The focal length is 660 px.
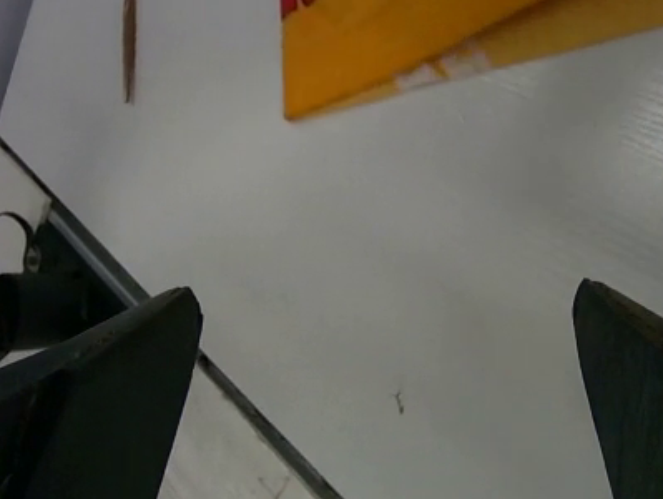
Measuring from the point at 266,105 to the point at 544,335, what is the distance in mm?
240

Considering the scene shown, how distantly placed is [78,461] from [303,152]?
0.33 m

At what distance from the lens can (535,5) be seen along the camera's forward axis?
0.31m

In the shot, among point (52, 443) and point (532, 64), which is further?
point (532, 64)

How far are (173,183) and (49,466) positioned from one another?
0.43 metres

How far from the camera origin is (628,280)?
27.7cm

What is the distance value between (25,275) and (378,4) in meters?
0.35

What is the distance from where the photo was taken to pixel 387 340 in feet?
1.20

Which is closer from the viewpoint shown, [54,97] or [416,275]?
[416,275]

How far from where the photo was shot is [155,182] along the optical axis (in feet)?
1.72

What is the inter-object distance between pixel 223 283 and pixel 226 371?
5.9 cm

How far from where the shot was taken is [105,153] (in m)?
0.57

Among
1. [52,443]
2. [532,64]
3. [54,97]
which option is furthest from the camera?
[54,97]

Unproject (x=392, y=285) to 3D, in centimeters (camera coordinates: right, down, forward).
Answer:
(3.5, 2.0, 36.5)

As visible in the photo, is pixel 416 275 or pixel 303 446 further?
pixel 303 446

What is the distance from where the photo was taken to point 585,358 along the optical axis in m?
0.14

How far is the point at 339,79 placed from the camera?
396mm

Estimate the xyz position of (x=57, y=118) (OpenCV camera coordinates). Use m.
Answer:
(-0.252, -0.122, 0.633)

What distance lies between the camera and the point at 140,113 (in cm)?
54.1

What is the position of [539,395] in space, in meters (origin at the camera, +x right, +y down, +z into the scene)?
(0.098, 0.069, 0.305)

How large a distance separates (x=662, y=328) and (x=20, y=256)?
0.65m

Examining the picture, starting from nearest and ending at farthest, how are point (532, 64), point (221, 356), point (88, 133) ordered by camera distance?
point (532, 64)
point (221, 356)
point (88, 133)

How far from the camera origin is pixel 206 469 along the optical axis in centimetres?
46.5
